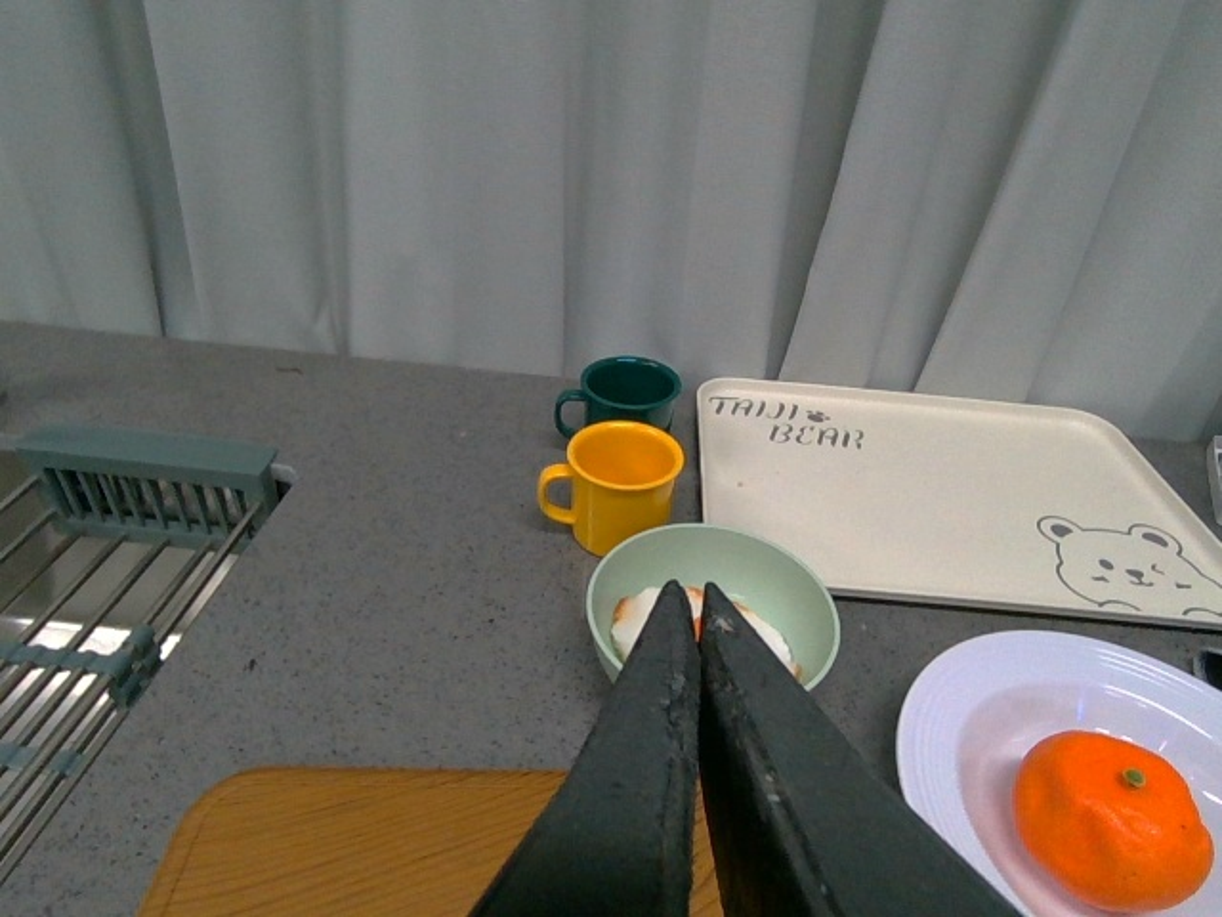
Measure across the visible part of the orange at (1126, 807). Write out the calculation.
True span ≈ 7.1 cm
Edge pixels: (1055, 878), (1169, 765)
Span in pixels = √((1169 - 1055)² + (878 - 765)²) = 161 px
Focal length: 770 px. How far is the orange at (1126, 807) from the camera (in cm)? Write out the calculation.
Distance from the camera = focal length × true span / span in pixels = 770 × 7.1 / 161 = 34.0 cm
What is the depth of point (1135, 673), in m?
0.418
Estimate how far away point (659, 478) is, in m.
0.520
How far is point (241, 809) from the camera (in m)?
0.342
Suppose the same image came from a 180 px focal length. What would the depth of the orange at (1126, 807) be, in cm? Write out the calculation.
Distance from the camera = focal length × true span / span in pixels = 180 × 7.1 / 161 = 7.9 cm
